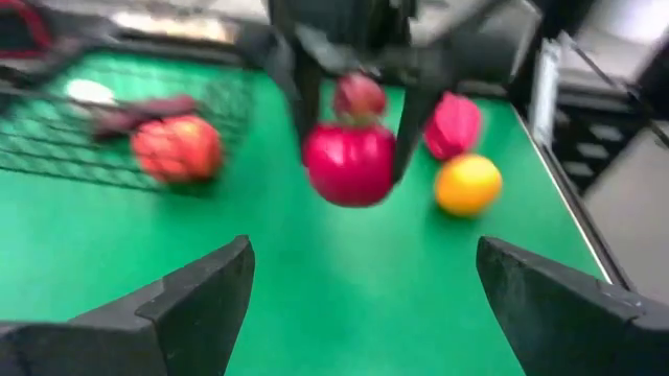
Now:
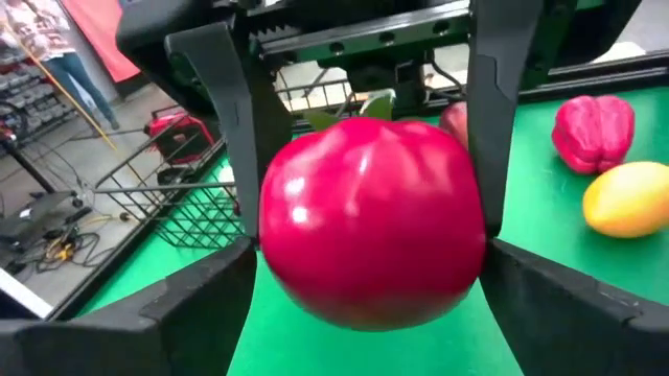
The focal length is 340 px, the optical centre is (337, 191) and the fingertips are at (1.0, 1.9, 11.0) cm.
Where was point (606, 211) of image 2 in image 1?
[451, 194]
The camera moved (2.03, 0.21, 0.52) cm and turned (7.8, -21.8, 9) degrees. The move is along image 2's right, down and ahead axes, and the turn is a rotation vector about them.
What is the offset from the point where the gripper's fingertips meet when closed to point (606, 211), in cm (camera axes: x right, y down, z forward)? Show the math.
In image 1: (451, 194)
Lens distortion: small, but there's too little parallax to triangulate reliably
Depth by eye ≈ 26.4 cm
Right of the camera ≈ 21.2 cm
Down from the camera ≈ 1.6 cm
Offset = (right, down, depth) - fingertips = (21.2, 1.6, 26.4) - (1.0, 1.9, 11.0) = (20.2, -0.3, 15.4) cm
Between the fingers? no
